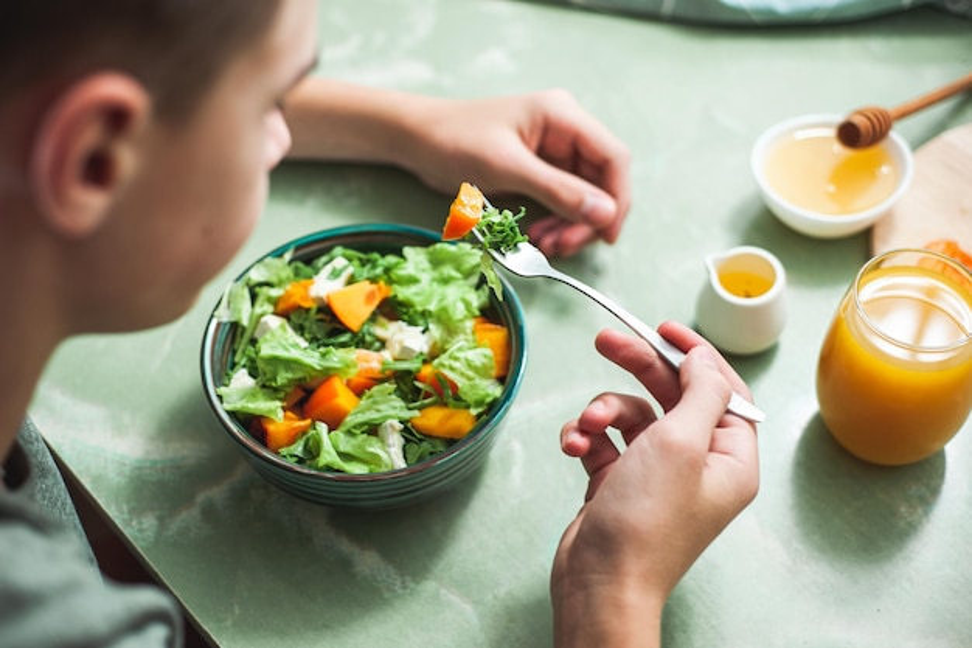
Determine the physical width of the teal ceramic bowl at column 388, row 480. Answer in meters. 0.154 meters.
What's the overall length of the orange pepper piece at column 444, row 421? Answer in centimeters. 3.2 centimeters.
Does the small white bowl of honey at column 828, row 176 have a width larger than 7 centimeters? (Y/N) Y.
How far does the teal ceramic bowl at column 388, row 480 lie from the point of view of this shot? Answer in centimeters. 68.3 centimeters.
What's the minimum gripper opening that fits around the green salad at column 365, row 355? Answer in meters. 0.148 meters.
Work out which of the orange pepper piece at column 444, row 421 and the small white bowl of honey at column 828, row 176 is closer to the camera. The orange pepper piece.
